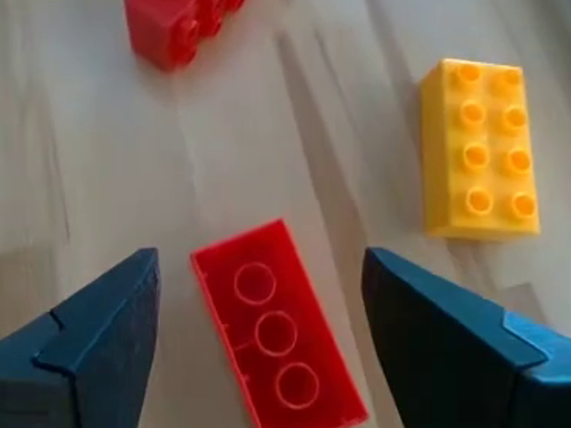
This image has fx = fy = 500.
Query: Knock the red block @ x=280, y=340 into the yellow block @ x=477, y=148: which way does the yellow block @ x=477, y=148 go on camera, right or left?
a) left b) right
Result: b) right
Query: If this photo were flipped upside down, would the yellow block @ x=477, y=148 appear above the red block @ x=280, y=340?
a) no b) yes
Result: a) no
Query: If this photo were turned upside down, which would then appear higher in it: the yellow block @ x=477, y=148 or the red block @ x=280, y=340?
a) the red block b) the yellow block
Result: a) the red block
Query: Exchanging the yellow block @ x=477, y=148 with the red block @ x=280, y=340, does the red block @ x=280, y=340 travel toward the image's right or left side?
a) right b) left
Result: a) right
